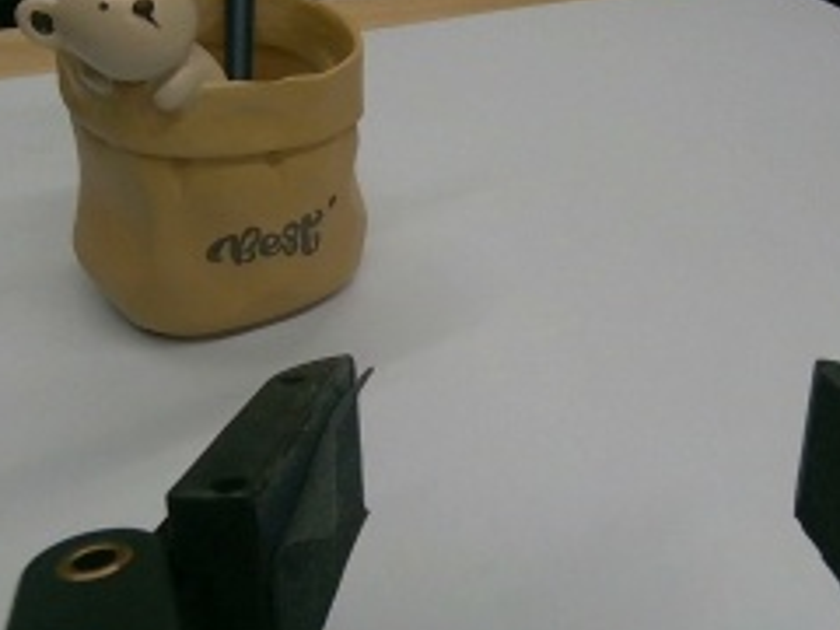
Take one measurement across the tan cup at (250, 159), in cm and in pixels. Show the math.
True size ~ 7.2 cm
Edge pixels: (82, 174), (354, 150)
Size in the image = sqrt((354 - 82)**2 + (174 - 150)**2) = 273 px
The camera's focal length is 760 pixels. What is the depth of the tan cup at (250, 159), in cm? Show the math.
Depth = focal length * true size / size in the image = 760 * 7.2 / 273 = 20.0 cm
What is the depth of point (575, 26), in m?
0.470
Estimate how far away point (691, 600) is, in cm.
19.0
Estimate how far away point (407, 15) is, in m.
0.482
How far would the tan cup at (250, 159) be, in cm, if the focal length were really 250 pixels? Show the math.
Depth = focal length * true size / size in the image = 250 * 7.2 / 273 = 6.6 cm
